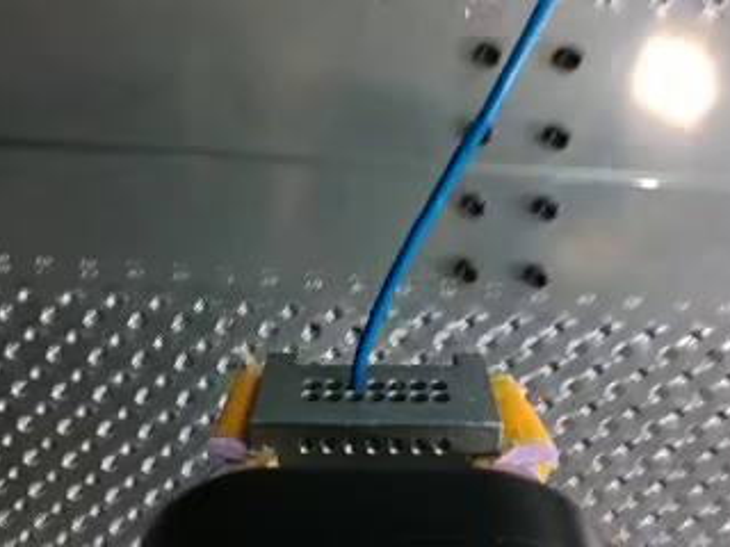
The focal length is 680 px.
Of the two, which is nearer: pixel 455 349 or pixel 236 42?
pixel 236 42

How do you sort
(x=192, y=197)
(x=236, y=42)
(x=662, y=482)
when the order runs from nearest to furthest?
1. (x=236, y=42)
2. (x=192, y=197)
3. (x=662, y=482)

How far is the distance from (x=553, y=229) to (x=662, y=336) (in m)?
0.072

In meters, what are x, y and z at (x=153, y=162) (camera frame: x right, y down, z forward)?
(-0.088, -0.046, 0.289)

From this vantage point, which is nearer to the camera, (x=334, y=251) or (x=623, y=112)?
(x=623, y=112)

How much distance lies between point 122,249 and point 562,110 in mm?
194

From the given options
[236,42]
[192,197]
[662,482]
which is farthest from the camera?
[662,482]

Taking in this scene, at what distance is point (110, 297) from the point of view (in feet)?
1.023

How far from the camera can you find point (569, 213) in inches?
11.29

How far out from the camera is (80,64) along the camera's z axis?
0.909 ft

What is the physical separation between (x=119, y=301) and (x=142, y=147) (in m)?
0.074

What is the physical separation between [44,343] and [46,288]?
2.8cm

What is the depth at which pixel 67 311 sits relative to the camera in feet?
1.033

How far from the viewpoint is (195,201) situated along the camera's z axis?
294mm

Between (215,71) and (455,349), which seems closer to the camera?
(215,71)

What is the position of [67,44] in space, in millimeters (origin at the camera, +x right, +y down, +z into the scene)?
(-117, -90, 275)

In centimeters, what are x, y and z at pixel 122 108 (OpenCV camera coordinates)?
(-9.8, -6.7, 28.2)

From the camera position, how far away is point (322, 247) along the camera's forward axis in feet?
0.976

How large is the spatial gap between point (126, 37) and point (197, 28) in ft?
0.094

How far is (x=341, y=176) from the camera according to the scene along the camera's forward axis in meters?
0.287

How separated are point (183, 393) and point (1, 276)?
9.6 centimetres

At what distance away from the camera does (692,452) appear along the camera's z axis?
0.323 meters

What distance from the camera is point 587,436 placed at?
32.3cm
